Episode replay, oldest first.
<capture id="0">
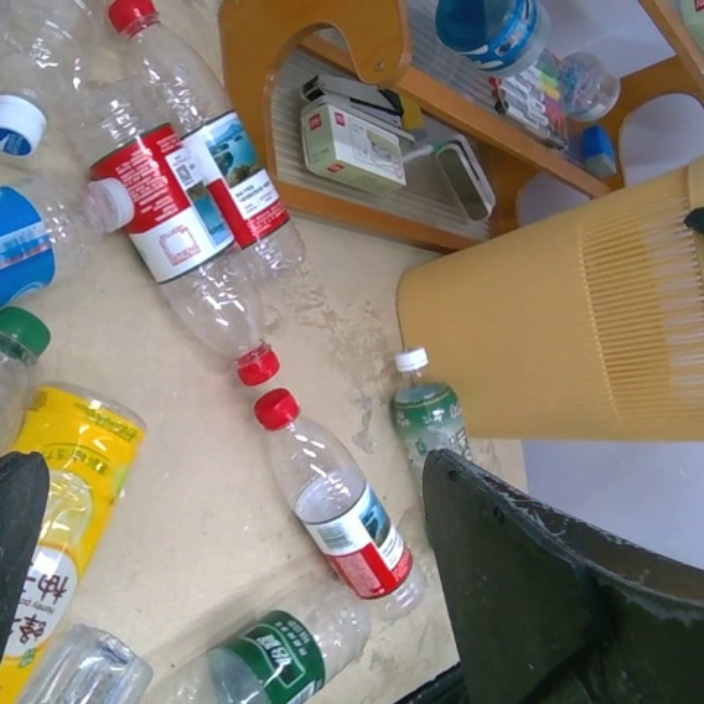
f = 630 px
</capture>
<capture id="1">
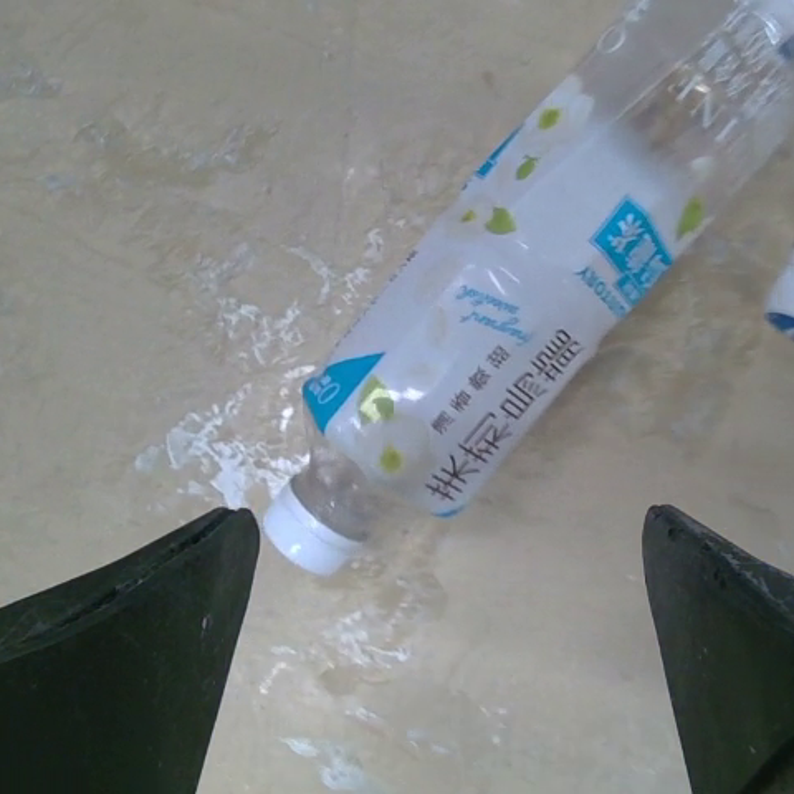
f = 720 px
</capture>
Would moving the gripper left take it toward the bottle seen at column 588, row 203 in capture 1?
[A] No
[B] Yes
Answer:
A
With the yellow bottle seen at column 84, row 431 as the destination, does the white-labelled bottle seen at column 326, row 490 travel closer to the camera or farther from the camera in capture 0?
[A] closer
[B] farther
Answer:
A
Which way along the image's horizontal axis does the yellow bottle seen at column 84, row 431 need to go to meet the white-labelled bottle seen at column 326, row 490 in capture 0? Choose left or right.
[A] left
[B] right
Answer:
B
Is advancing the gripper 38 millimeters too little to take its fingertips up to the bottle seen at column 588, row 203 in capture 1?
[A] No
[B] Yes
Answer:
B
